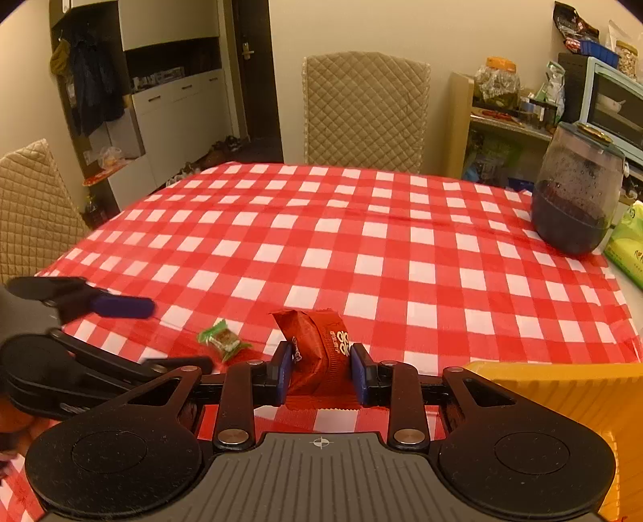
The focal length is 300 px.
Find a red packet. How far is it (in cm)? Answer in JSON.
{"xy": [320, 379], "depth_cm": 12.3}
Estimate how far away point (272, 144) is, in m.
2.784
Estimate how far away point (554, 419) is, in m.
0.051
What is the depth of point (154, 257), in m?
0.334
